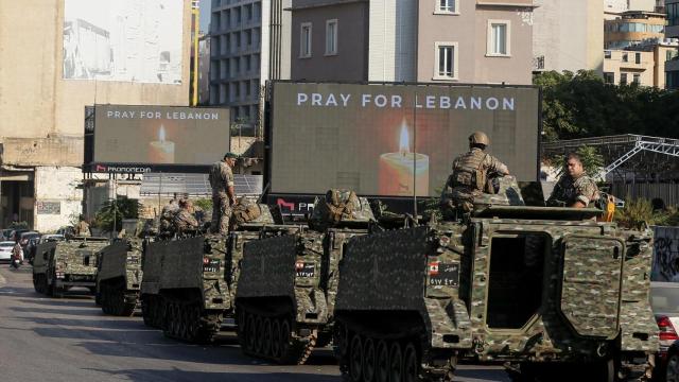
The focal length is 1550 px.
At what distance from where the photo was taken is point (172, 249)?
25.8m

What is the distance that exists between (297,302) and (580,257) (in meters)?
5.82

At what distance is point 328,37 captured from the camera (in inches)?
2965

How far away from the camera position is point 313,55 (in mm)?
75375

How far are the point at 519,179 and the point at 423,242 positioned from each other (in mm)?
32602

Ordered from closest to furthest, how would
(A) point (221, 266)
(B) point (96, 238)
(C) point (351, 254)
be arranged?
(C) point (351, 254) → (A) point (221, 266) → (B) point (96, 238)

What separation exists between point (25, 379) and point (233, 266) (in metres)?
6.12

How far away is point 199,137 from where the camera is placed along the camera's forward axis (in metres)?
77.2

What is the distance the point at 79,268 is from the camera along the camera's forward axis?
3794cm

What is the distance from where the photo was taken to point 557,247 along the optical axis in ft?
46.6

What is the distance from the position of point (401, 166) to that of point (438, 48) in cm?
2812

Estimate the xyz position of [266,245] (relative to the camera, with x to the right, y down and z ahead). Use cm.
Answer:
(-98, 74, 2102)

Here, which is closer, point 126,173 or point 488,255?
point 488,255

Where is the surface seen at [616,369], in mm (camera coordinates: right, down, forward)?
(2581, 1663, 14461)

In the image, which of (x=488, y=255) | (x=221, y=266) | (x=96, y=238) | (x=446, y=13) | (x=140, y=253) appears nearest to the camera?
(x=488, y=255)

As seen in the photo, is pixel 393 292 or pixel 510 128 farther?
pixel 510 128

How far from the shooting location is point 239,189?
7019cm

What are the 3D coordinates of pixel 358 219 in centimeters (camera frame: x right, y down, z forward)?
(24, 37, 2045)

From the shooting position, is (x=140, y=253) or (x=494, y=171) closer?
(x=494, y=171)

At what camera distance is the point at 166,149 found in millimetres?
76312

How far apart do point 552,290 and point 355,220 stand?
6315 mm

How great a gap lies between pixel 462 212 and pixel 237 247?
8.18m

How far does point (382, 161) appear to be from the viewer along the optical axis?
4688cm
